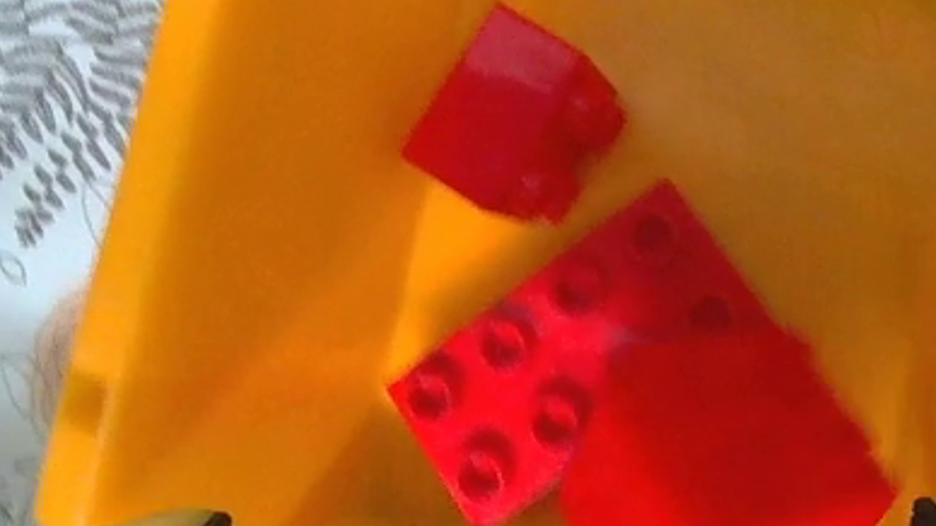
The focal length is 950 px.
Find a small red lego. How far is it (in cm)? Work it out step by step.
Position in the image: (524, 112)
Edge pixels: (471, 199), (572, 45)
Apparent size = sqrt((572 - 471)**2 + (199 - 45)**2) = 184 px
Actual size ~ 3.1 cm
Distance from the camera = focal length * actual size / apparent size = 950 * 3.1 / 184 = 16.0 cm
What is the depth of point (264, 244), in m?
0.146
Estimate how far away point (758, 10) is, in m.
0.182
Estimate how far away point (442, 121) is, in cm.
16.3
